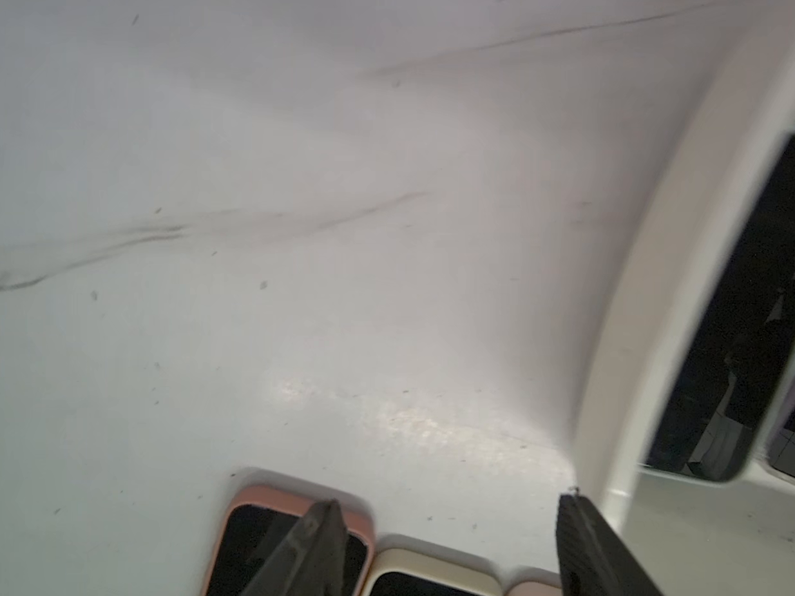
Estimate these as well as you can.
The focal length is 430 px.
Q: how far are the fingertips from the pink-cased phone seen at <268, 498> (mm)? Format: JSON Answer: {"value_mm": 149}
